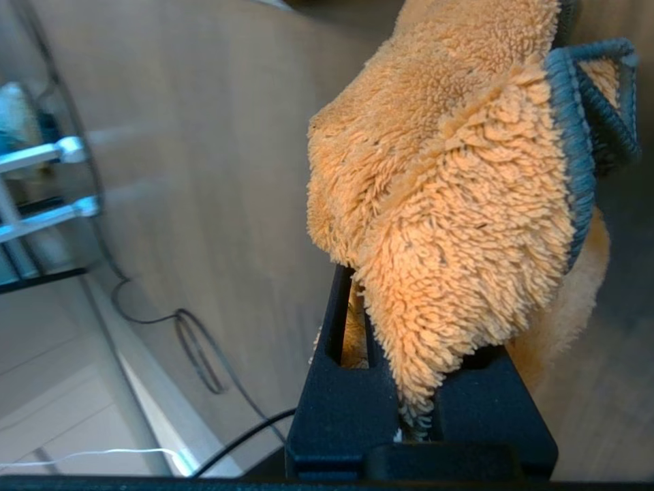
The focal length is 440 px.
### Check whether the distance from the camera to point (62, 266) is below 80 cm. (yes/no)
no

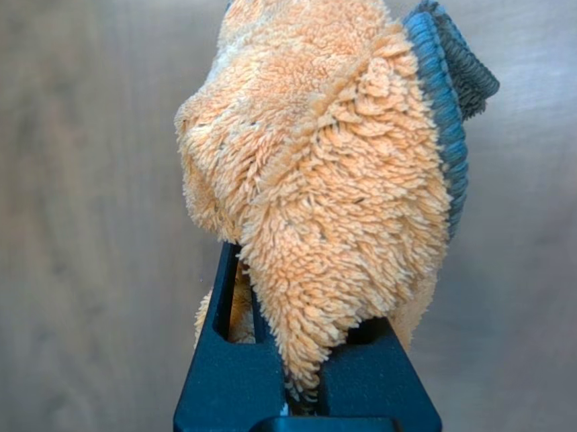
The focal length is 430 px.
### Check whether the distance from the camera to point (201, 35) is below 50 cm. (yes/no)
yes

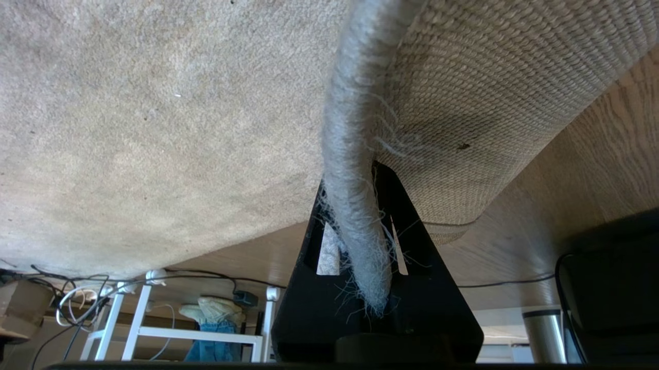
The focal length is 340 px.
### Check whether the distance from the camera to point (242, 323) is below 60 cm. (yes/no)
no

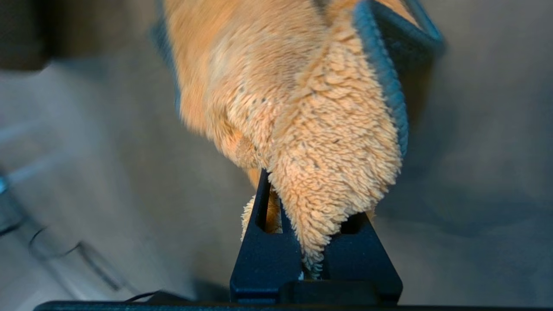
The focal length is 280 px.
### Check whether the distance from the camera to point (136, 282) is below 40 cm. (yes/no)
no

